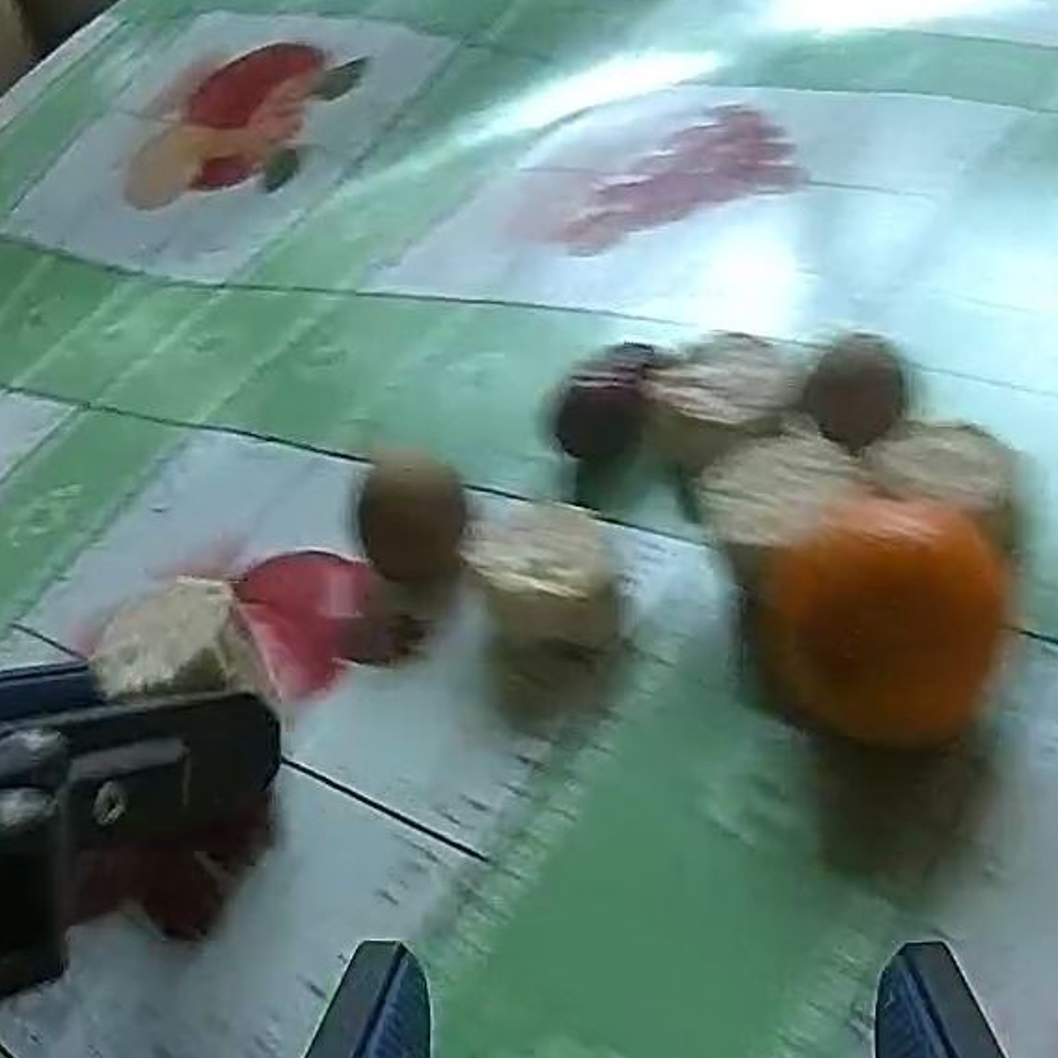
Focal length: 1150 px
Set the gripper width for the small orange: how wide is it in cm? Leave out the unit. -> 3.4
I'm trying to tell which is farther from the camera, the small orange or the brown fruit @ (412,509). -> brown fruit
